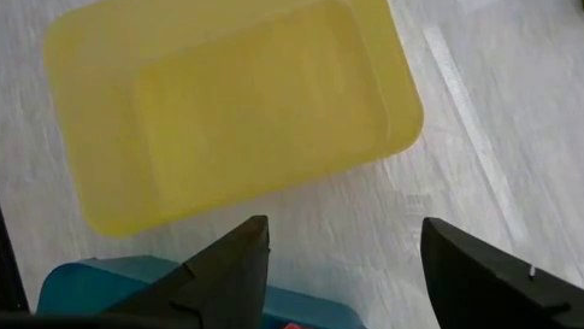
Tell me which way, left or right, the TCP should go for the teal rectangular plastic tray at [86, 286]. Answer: Left.
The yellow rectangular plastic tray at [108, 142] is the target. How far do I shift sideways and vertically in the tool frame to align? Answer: Left 158 mm / down 25 mm.
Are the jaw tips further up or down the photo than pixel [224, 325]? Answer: Up.
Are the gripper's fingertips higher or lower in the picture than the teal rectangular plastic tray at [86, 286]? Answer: Higher.
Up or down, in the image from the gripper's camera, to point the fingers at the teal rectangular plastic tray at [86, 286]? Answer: Down.
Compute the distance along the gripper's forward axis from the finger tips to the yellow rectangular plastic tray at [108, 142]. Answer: 174 mm.
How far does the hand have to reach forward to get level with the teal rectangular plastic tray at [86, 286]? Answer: 88 mm.
